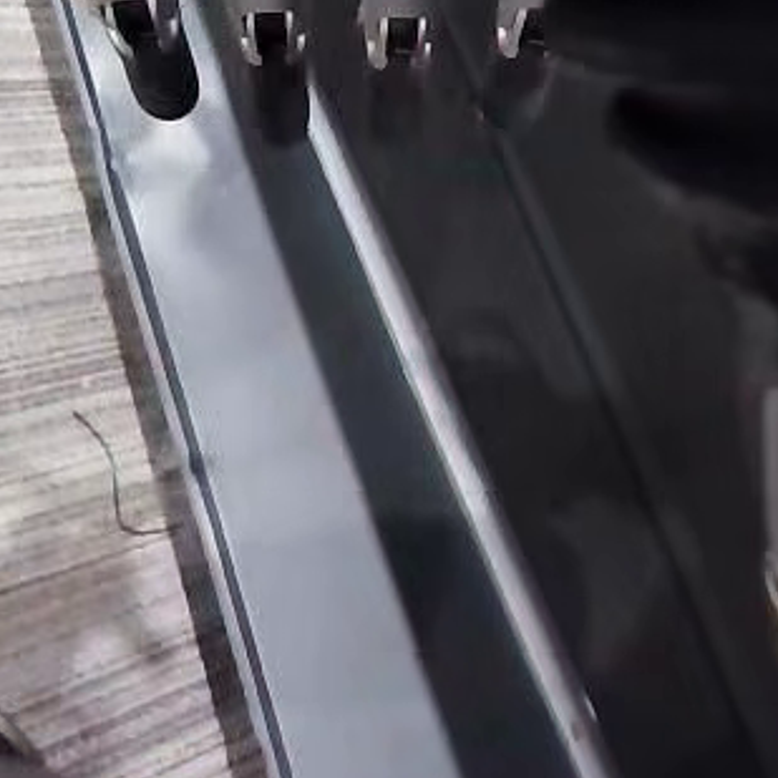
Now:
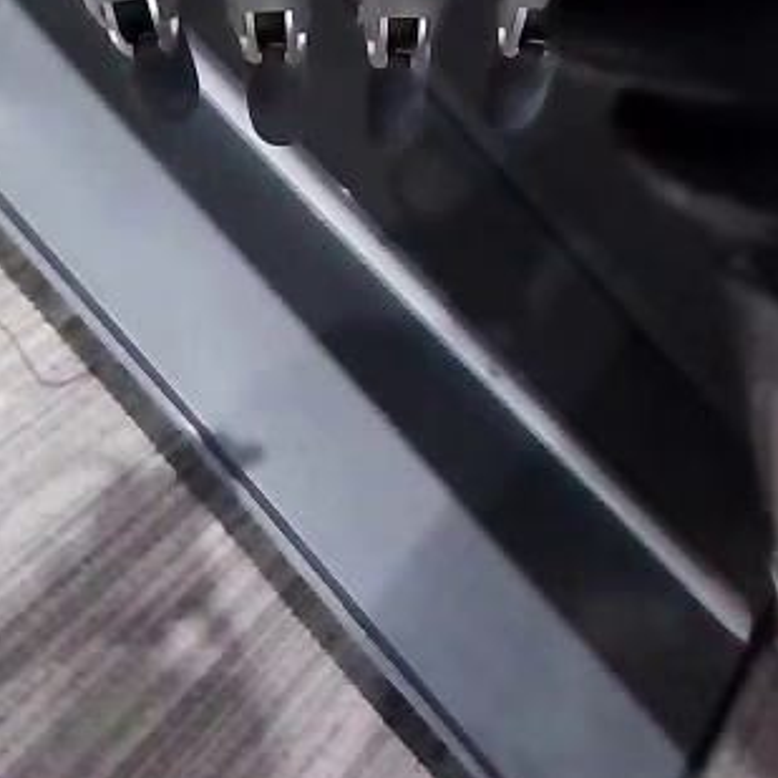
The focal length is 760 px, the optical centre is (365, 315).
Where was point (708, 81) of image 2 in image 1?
on the gripper
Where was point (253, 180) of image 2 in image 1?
[400, 421]
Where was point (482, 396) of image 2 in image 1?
[547, 744]
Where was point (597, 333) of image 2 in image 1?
[688, 715]
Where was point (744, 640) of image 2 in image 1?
out of view
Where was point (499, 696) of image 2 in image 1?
out of view
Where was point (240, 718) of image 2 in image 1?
out of view
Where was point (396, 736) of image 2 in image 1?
out of view
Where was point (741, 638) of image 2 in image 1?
out of view
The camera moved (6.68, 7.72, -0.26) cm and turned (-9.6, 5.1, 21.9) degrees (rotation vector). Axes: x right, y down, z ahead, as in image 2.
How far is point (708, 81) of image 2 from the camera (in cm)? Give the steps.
Same point in image 1: it moves with the camera, so can't triangulate
Depth by eye ≈ 6.2 cm
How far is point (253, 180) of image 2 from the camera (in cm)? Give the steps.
Same point in image 1: (400, 421)
Lens distortion: small
With the camera's turn undone = (400, 421) rotated by (9.6, -5.1, -21.9) degrees = (346, 288)
Shift in y = 288 - 180 = 108 px
Pixels from centre = 288 - 315 = -27 px
Depth = (focal length × move down - pixels from centre × move ahead) / shift = (760 × 7.72 - (-27) × (-0.26)) / 108 = (5867.2 - 7.02) / 108 = 5860.18 / 108 = 54.3 cm
